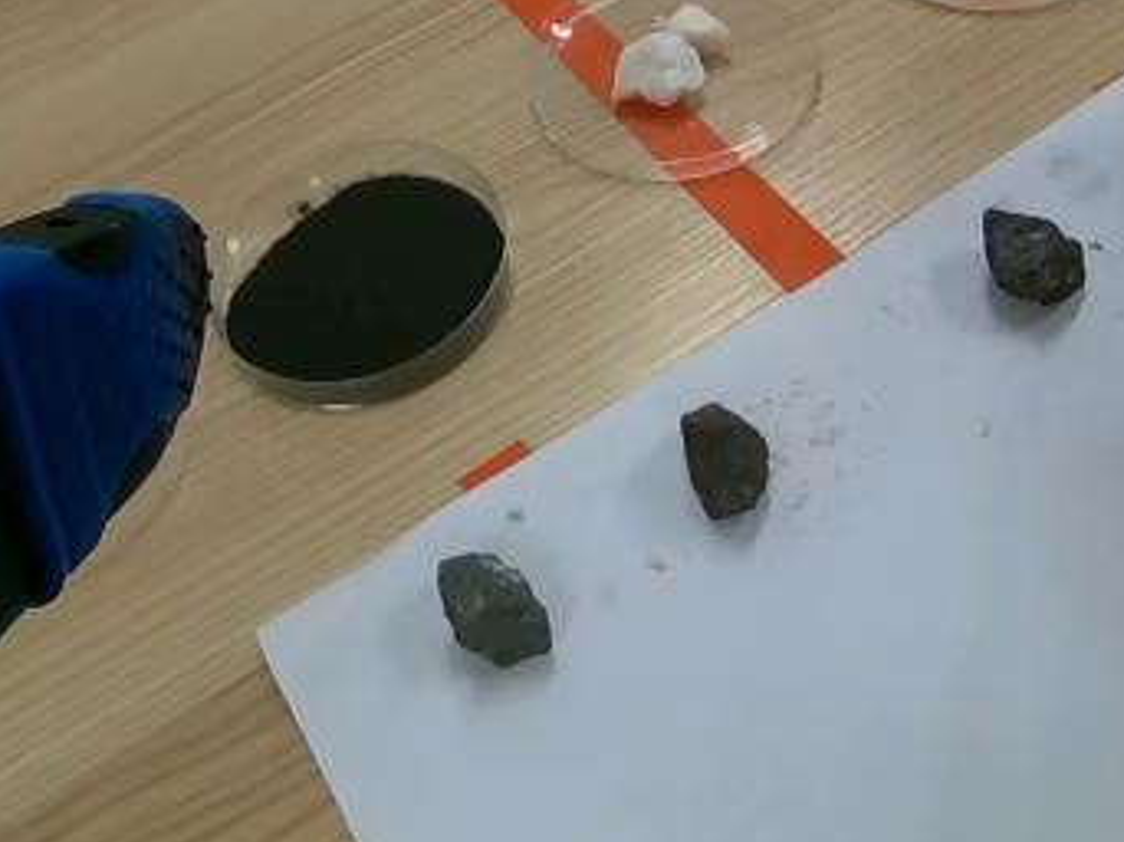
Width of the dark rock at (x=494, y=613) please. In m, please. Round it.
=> Somewhere near 0.02 metres.
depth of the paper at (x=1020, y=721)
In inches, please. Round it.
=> The camera is 11 inches from the paper at (x=1020, y=721).
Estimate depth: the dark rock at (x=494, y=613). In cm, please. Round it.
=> Close to 29 centimetres.
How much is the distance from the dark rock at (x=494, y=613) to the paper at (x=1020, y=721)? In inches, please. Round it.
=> Best guess: 5 inches.
